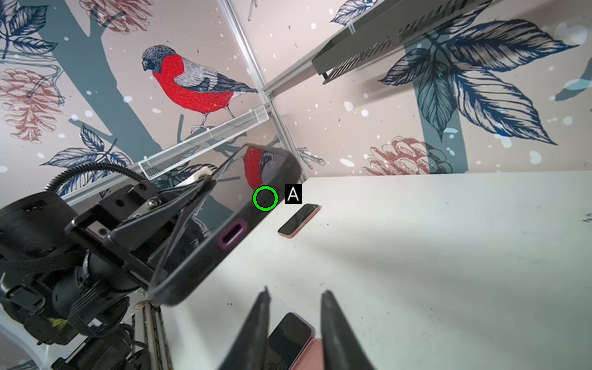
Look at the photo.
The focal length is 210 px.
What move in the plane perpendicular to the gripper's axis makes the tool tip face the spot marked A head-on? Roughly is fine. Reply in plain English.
Shift 0.01 m to the left and 0.05 m up.
